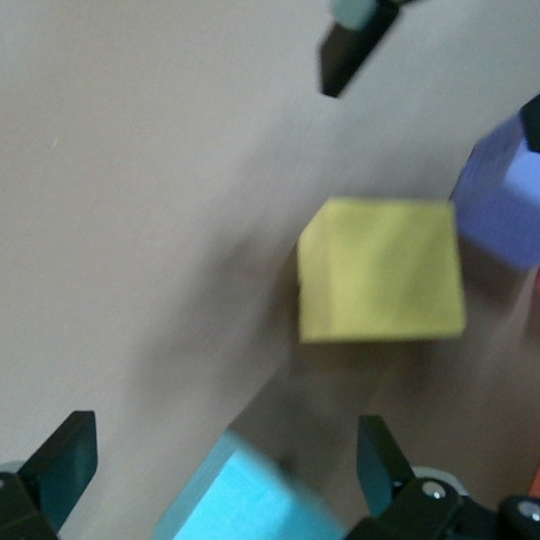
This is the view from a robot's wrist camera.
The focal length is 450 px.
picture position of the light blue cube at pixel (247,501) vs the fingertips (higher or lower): Lower.
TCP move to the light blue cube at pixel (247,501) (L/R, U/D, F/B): 1 cm right / 3 cm down / 1 cm forward.
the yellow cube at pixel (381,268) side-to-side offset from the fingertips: 6 cm right.
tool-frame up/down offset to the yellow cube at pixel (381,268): 6 cm up.
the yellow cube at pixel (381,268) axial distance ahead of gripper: 3 cm.
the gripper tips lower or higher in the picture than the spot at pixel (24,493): Higher.
